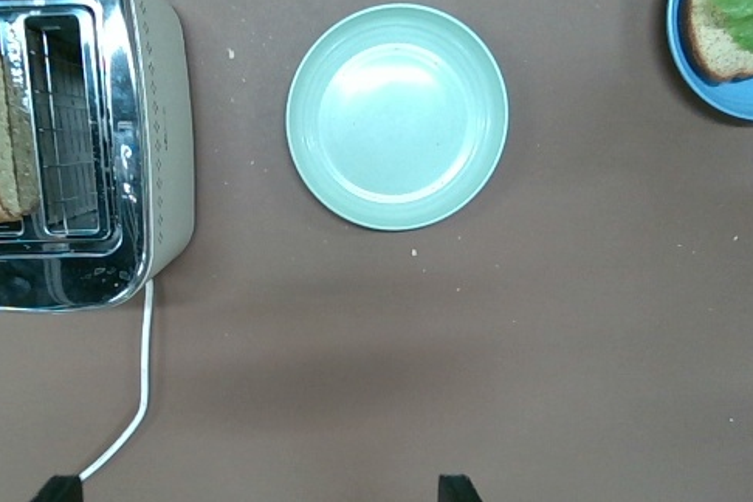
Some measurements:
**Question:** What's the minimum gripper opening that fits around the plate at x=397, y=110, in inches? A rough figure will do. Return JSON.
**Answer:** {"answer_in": 8}

